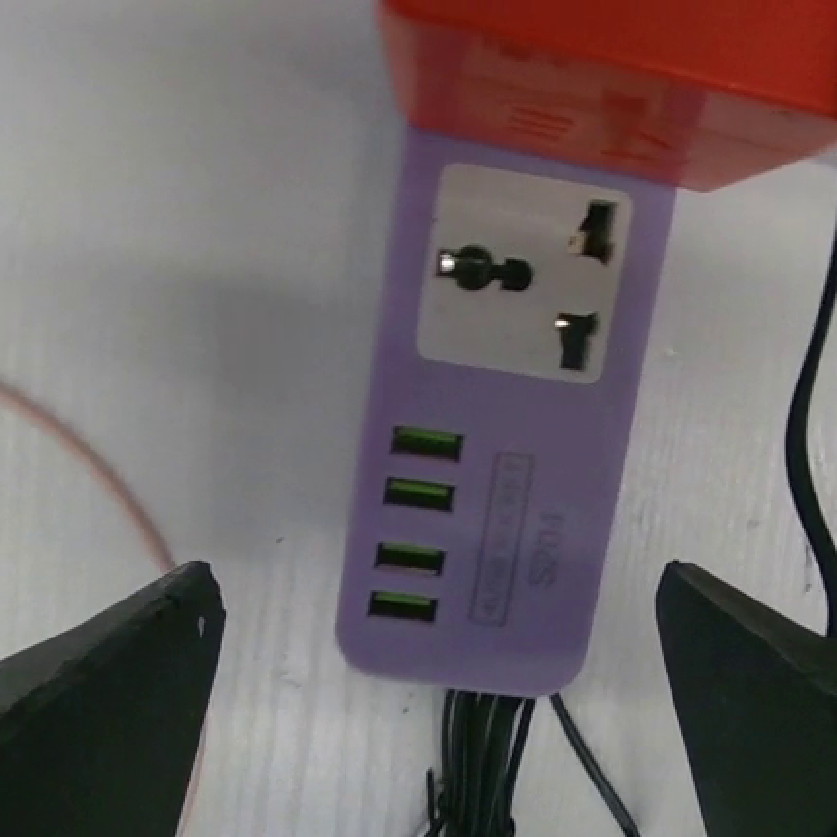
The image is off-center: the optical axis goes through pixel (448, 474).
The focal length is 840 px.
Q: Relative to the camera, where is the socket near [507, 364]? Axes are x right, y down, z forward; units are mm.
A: (10, -19, 148)
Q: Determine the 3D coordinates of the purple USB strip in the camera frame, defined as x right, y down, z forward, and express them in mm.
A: (13, 11, 155)
